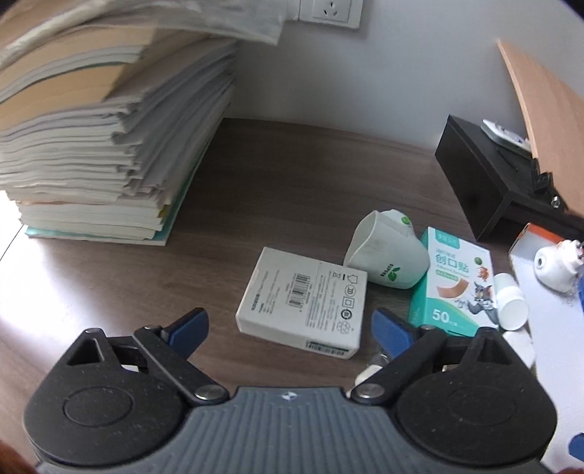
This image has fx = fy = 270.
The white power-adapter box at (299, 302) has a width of 74 millimeters.
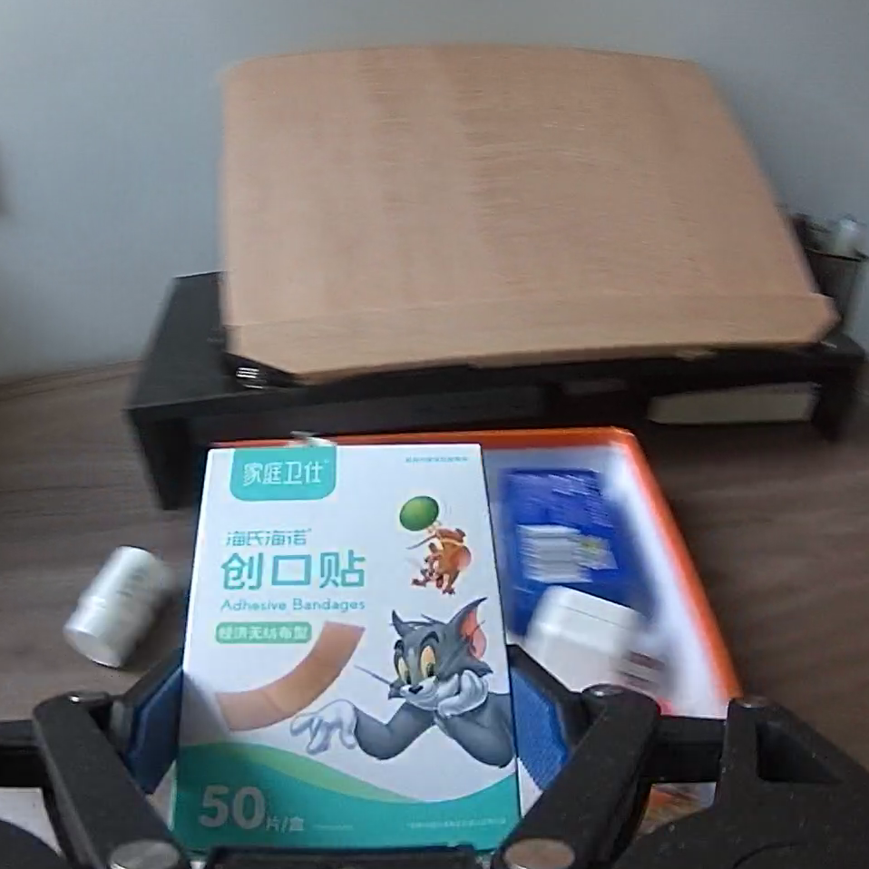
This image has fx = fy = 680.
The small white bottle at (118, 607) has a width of 37 millimeters.
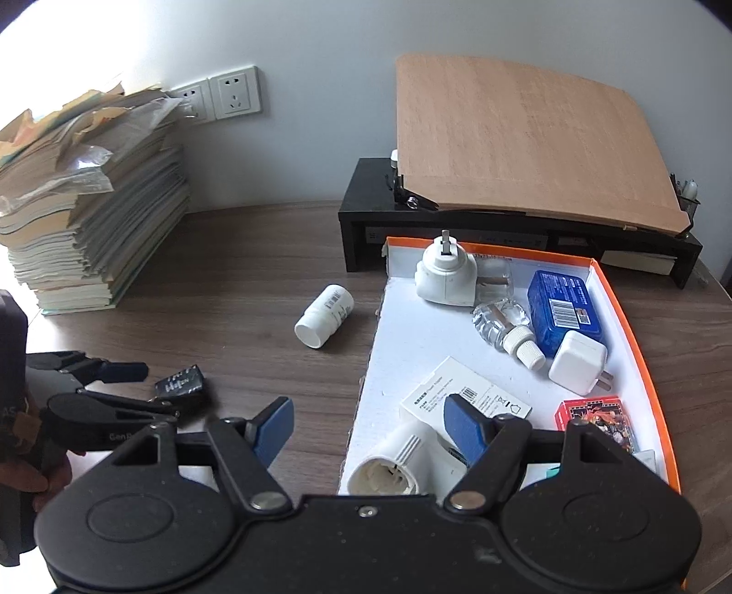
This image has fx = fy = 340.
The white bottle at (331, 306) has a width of 31 millimeters.
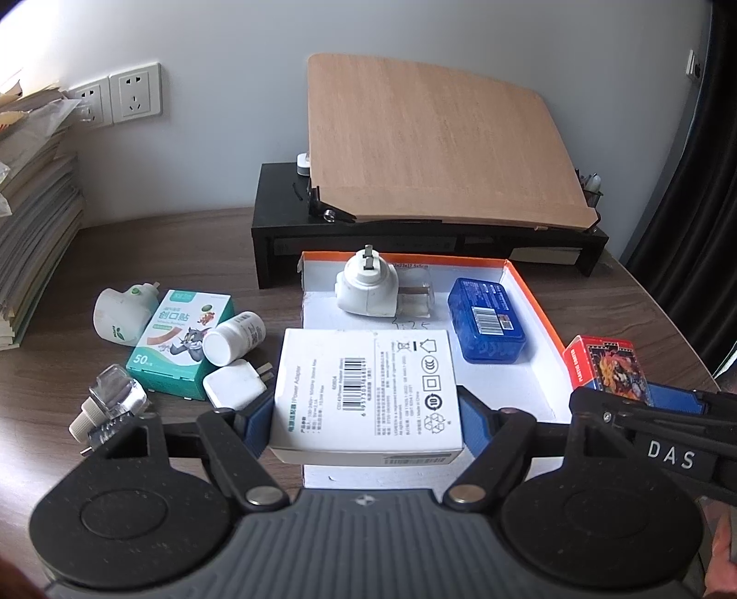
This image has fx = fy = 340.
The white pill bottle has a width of 30 millimeters.
